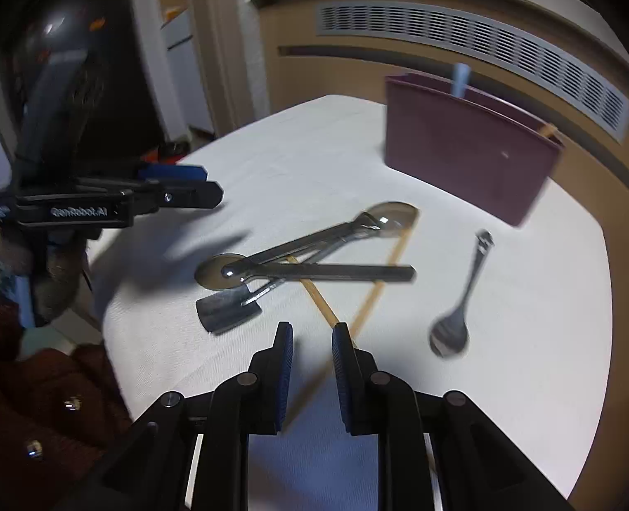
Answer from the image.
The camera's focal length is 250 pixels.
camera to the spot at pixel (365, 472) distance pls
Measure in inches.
~3.8 in.
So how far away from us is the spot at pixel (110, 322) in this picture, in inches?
~6.3 in.
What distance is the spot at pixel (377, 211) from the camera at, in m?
~0.218 m.
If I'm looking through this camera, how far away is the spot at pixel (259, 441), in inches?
~4.3 in.
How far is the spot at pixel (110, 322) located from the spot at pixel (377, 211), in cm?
~25.7 cm.
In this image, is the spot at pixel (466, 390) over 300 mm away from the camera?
Nope.
